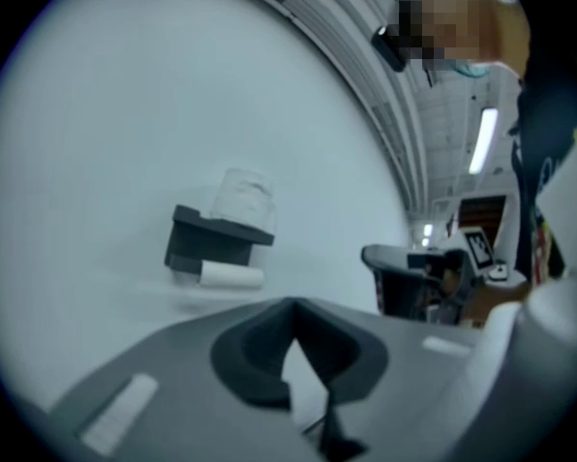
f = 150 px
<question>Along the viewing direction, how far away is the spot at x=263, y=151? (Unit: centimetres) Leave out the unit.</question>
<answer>35.9</answer>
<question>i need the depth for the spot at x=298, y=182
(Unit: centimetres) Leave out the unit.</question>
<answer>44.4</answer>
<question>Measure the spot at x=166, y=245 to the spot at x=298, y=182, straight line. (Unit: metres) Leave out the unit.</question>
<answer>0.381</answer>
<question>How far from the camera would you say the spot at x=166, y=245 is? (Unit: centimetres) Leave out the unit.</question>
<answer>21.9</answer>
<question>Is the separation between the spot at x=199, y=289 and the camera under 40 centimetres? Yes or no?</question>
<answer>yes</answer>
